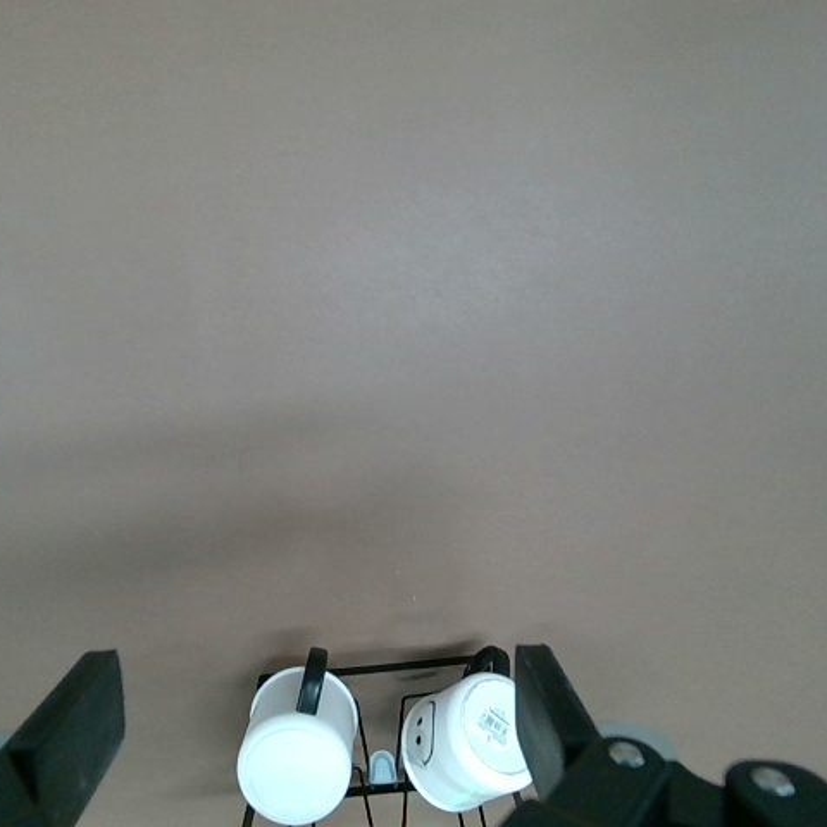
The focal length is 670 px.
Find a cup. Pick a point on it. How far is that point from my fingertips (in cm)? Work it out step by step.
Where the fingertips would meet: pixel (320, 658), depth ~ 16.4 cm
Cup: pixel (297, 748), depth ~ 48.5 cm
Forward = object depth - fingertip depth = 48.5 - 16.4 = 32.1 cm
Right of the fingertips ~ -3.8 cm
Down from the fingertips ~ 18.3 cm
Straight-line distance = sqrt(forward**2 + right**2 + down**2) = sqrt(32.1**2 + (-3.8)**2 + 18.3**2) = 37.1 cm
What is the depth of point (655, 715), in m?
0.659
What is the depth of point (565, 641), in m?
0.648
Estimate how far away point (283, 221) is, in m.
0.594
